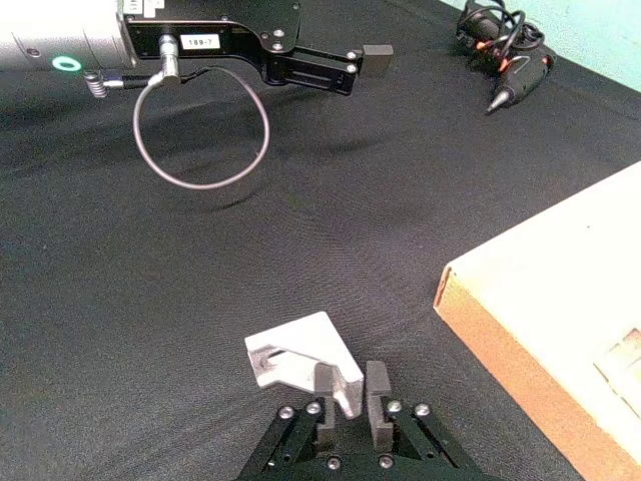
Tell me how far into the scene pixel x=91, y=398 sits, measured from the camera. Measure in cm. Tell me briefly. Maybe 19.5 centimeters.
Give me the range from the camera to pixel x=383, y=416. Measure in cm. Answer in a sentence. The depth is 13.3 centimeters.
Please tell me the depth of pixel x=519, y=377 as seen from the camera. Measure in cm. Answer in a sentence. It's about 18.0 centimeters away.
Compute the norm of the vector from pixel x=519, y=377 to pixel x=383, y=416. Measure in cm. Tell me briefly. Roughly 8.5 centimeters in a straight line.
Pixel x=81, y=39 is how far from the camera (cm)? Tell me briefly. Depth: 20.4 centimeters.
